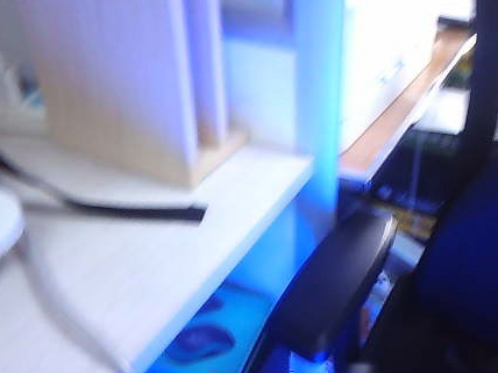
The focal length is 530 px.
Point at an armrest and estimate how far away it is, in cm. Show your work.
Location: (331, 287)
Endpoints: (306, 260), (364, 298)
Size in pixels = sqrt((364 - 306)^2 + (298 - 260)^2) = 69 px
Physical size ≈ 8.1 cm
Depth = focal length * physical size / size in pixels = 530 * 8.1 / 69 = 62.2 cm
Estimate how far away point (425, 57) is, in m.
1.03
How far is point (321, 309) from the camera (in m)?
0.56
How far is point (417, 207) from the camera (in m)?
1.39
